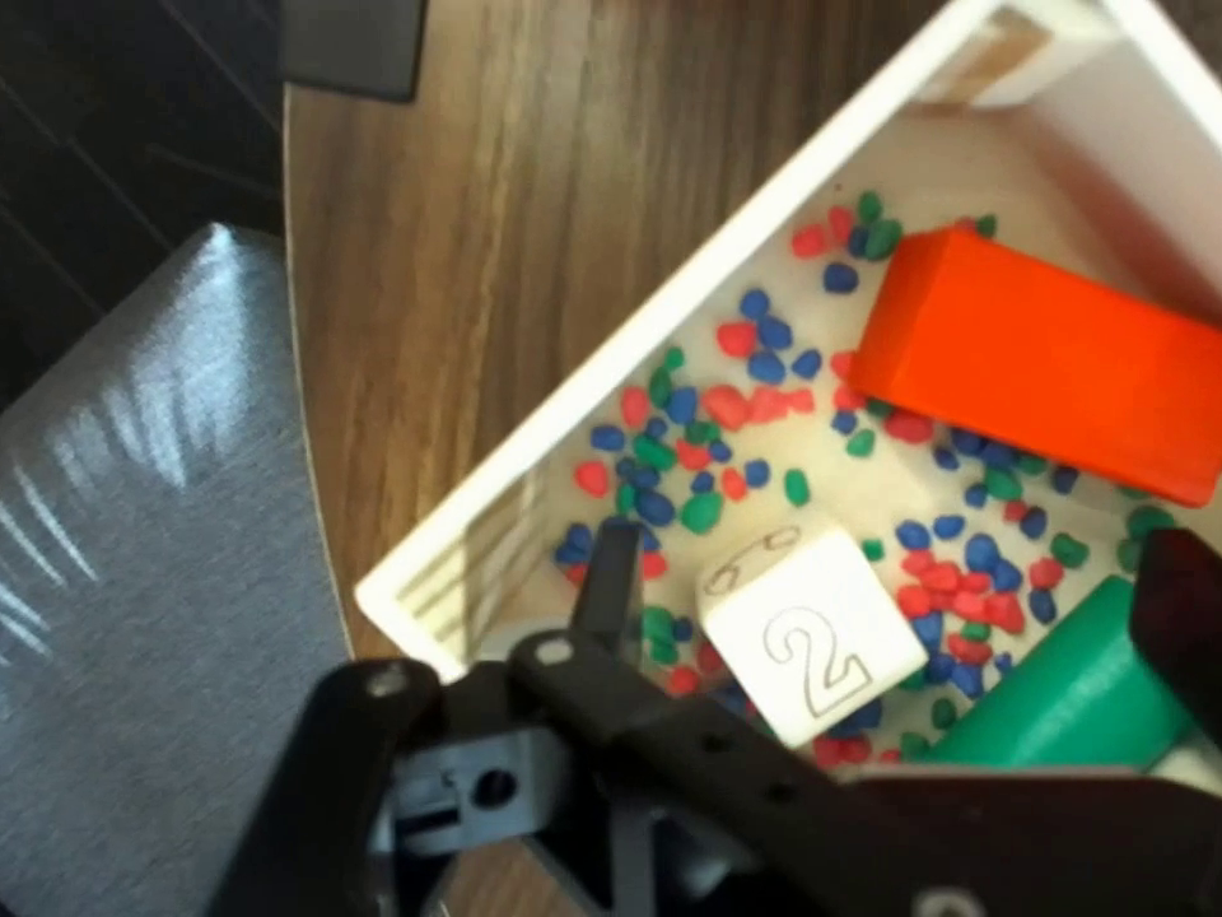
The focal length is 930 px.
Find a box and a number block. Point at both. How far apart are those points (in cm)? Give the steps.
Box: at (1046, 116), depth ≈ 15.2 cm
Number block: at (803, 625), depth ≈ 16.8 cm
Difference across the image ≈ 9.4 cm
Depth difference = 16.8 - 15.2 = 1.6 cm
Distance = √(difference across the image² + depth difference²) = √(9.4² + 1.6²) = 9.5 cm
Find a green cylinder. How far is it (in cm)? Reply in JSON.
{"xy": [1081, 711], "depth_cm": 17.5}
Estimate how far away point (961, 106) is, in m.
0.170
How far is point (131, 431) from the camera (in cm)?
84.5
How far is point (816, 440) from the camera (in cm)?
18.9
